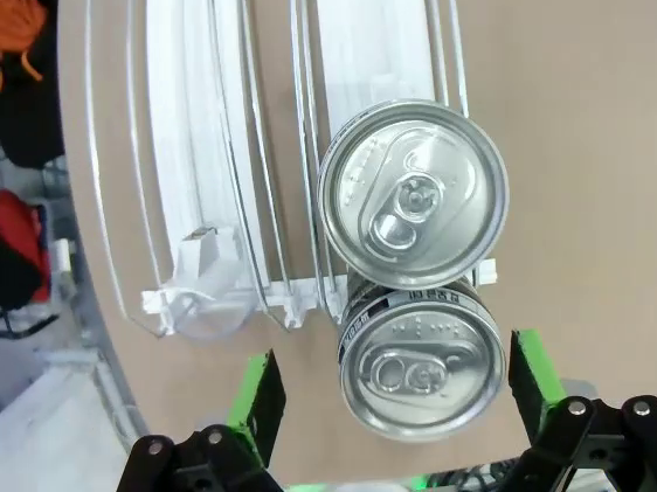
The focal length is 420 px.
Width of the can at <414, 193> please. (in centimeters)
6 cm
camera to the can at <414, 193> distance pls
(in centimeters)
12 cm
